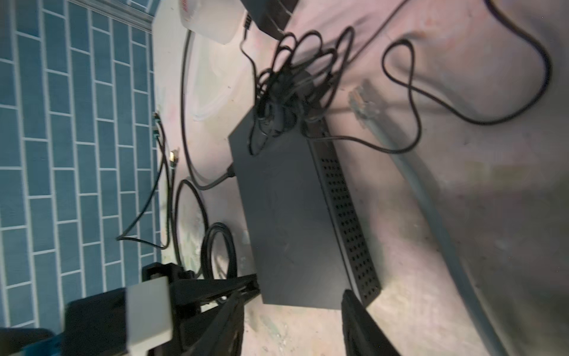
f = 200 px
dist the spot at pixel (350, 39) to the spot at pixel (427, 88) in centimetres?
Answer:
The distance from the spot at pixel (350, 39) to the spot at pixel (427, 88) is 5.6 cm.
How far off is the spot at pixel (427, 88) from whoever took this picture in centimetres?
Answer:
The distance from the camera to the spot at pixel (427, 88) is 10.5 cm.
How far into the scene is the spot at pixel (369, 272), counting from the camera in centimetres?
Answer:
The spot at pixel (369, 272) is at a depth of 12.4 cm.
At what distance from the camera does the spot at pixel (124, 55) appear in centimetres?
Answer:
From where the picture was taken, the spot at pixel (124, 55) is about 56.7 cm away.
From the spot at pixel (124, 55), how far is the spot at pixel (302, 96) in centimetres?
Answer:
Measured in 3D, the distance from the spot at pixel (124, 55) to the spot at pixel (302, 96) is 70.3 cm.
